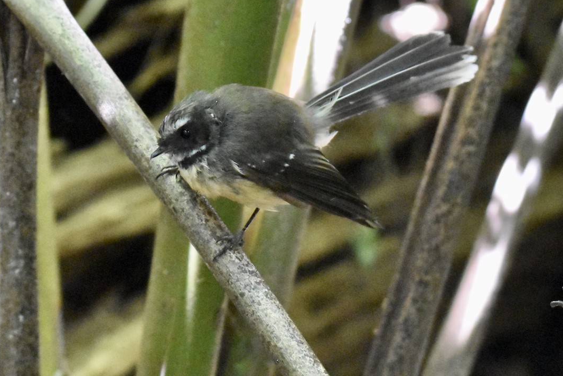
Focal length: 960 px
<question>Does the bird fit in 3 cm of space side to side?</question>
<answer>No</answer>
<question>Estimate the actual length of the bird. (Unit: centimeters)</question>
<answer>14.5 cm</answer>
